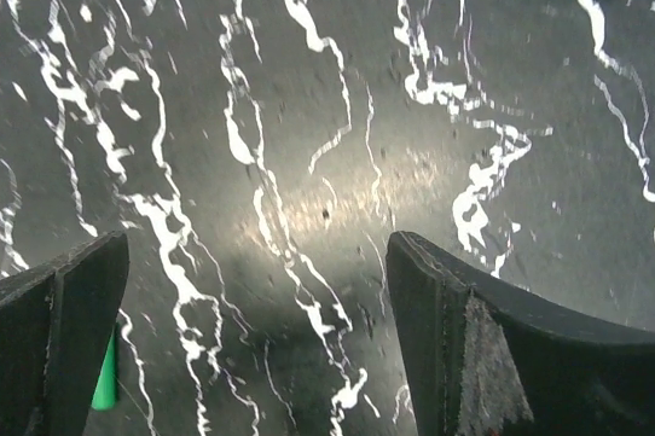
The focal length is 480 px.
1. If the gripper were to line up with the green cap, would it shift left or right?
Left
